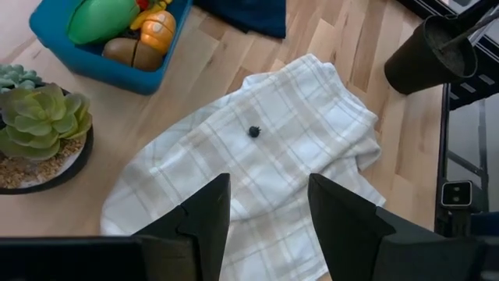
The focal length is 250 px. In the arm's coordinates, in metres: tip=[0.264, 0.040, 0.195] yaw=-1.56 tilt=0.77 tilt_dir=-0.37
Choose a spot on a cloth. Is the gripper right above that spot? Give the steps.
Cloth: pixel (316, 139)
Where the gripper would land: (200, 217)
Offset right in the picture ~ 0.157 m
Offset up in the picture ~ 0.111 m
Picture right, in the arm's axes = (cos(yaw), sin(yaw)) = (cos(-1.56), sin(-1.56)) = (0.011, -1.000)
Picture up, in the arm's axes = (-sin(yaw), cos(yaw)) = (1.000, 0.011)
Move = offset right * picture right + offset up * picture up = 0.157 * (0.011, -1.000) + 0.111 * (1.000, 0.011) = (0.113, -0.156) m
New position = tip + move = (0.264, 0.040) + (0.113, -0.156) = (0.377, -0.116) m
Distance to move = sqrt(0.113**2 + (-0.156)**2) = 0.193 m
Lined up (within 0.02 m)? 0.193 >= 0.02, so no
